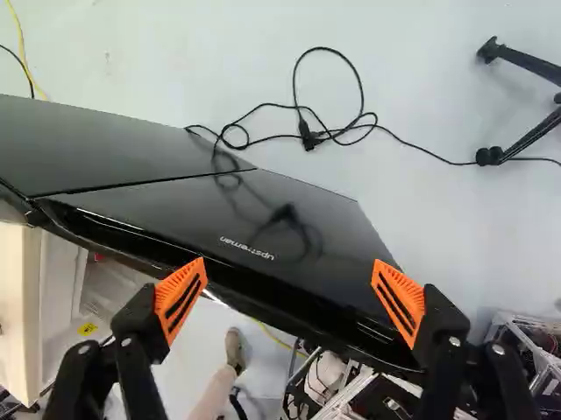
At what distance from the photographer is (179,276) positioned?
0.148m

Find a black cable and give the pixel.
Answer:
(359,129)

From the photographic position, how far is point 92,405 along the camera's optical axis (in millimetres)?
87

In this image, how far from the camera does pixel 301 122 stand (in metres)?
0.885

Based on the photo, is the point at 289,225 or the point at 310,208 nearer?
the point at 289,225

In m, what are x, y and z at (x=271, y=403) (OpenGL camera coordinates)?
(-0.115, -1.227, -1.377)

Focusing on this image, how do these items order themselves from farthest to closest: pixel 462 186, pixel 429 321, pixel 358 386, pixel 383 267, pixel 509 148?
pixel 462 186 → pixel 509 148 → pixel 358 386 → pixel 383 267 → pixel 429 321

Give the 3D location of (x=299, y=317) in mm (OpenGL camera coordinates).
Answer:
(10, -93, -199)

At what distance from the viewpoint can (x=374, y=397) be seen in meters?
0.545

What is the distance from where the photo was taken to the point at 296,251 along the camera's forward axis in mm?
287

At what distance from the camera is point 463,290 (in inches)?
37.65

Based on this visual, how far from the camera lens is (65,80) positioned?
41.11 inches

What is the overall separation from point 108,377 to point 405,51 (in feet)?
3.648

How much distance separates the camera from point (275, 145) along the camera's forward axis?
94.2cm

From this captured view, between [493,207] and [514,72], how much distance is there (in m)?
0.509

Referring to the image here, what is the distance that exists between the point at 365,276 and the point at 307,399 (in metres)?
0.761

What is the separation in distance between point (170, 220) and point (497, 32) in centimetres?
120.4

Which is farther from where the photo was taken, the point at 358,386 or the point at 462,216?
the point at 462,216
